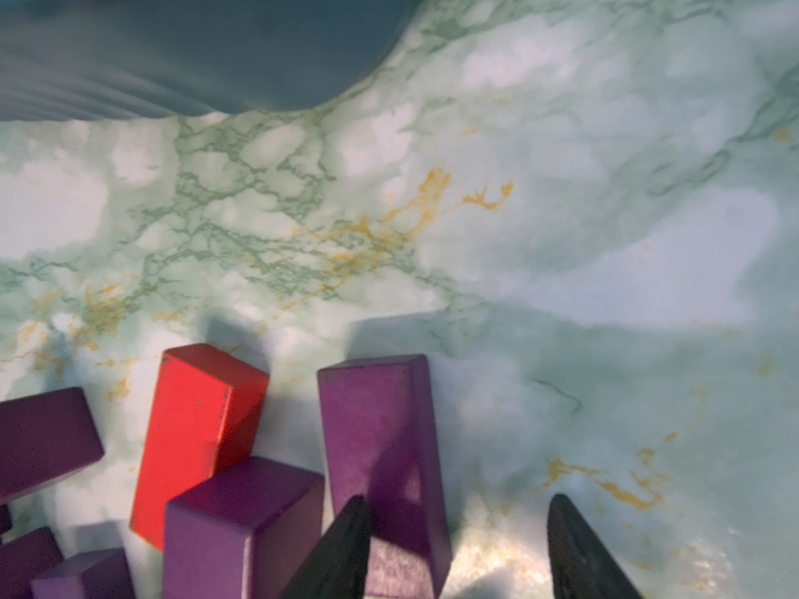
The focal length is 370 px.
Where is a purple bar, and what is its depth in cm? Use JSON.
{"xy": [84, 593], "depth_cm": 13.0}
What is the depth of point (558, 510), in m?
0.086
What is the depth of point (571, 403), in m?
0.097
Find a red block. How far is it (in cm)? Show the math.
Location: (207, 401)
Endpoints: (146, 438), (240, 460)
Size in pixels = sqrt((240 - 146)^2 + (460 - 438)^2) = 97 px
Physical size ≈ 3.0 cm
Distance from the camera = focal length * physical size / size in pixels = 370 * 3.0 / 97 = 11.4 cm
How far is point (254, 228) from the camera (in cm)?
12.1
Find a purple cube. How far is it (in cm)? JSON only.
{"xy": [244, 524], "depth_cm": 9.1}
